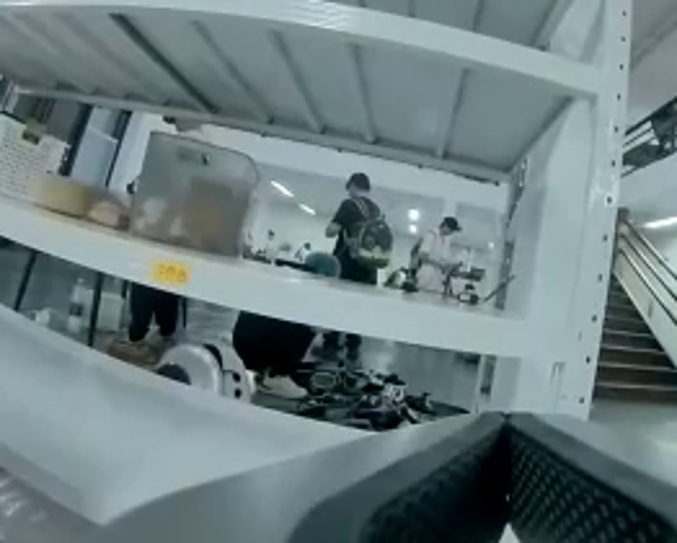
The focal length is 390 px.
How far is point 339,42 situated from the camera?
1.879 ft

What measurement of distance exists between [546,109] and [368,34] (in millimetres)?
361

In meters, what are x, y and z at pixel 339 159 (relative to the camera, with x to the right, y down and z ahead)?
(-0.034, -1.662, 5.871)

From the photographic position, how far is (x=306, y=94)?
2.946 feet

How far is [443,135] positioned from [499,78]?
319 mm

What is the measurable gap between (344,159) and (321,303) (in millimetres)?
5588

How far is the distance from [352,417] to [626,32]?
5.618 feet

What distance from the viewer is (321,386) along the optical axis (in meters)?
2.350

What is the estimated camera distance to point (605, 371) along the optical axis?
9.403ft

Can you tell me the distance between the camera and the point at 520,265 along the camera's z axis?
2.894 ft

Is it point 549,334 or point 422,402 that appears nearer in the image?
point 549,334

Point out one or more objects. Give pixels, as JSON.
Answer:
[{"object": "white shelf rack", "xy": [270, 32]}]

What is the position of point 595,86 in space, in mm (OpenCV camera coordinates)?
(373, -287, 461)

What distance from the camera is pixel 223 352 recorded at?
1368 millimetres

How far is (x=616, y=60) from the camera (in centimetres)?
45.3

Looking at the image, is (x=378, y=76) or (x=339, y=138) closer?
(x=378, y=76)

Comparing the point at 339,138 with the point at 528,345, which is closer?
the point at 528,345

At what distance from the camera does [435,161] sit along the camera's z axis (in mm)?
1075
